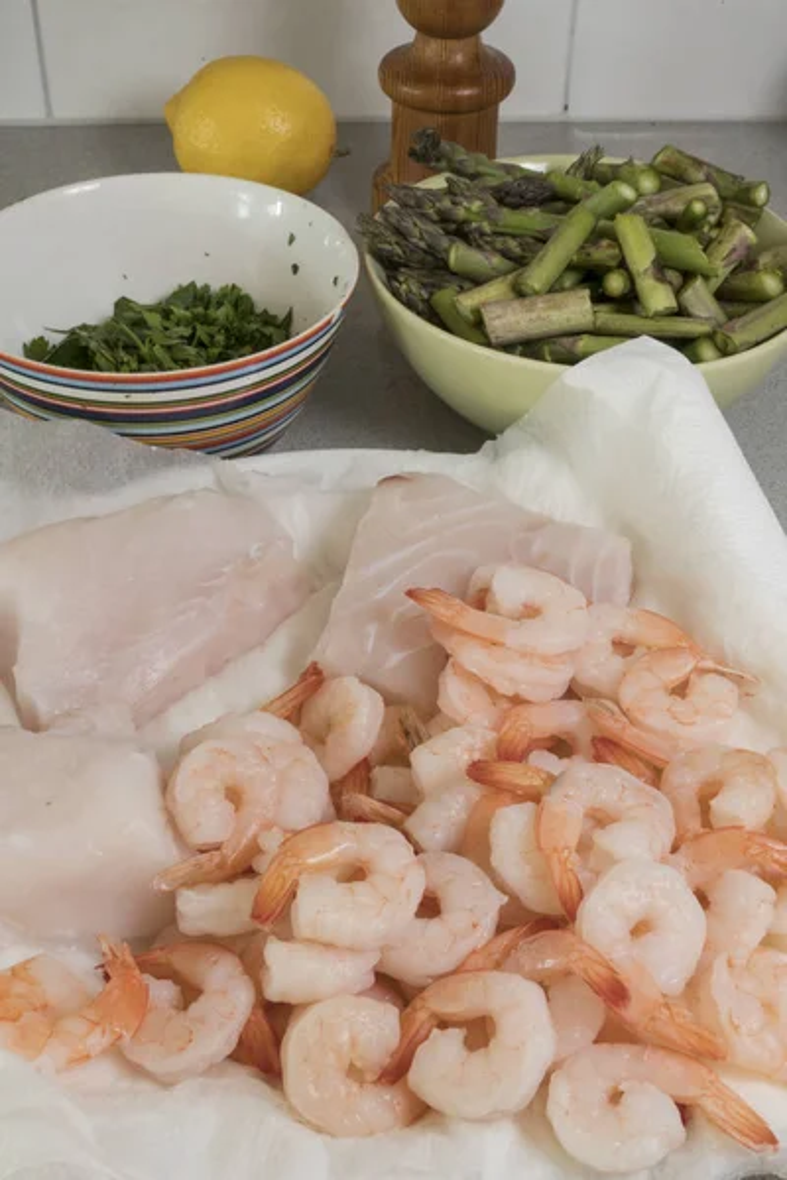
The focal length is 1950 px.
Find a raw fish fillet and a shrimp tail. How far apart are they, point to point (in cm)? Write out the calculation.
Raw fish fillet: at (445, 559), depth ≈ 65.9 cm
Shrimp tail: at (408, 1041), depth ≈ 54.5 cm
Offset in the image plane ≈ 13.7 cm
Depth offset = 65.9 − 54.5 = 11.4 cm
Straight-line distance = √(offset in the image plane² + depth offset²) = √(13.7² + 11.4²) = 17.8 cm
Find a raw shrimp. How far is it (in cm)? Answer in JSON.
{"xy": [640, 1106], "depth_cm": 52.8}
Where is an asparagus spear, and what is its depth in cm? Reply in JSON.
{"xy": [711, 176], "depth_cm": 79.8}
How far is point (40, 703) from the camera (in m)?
0.621
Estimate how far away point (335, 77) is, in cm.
97.2
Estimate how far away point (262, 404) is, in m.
0.704
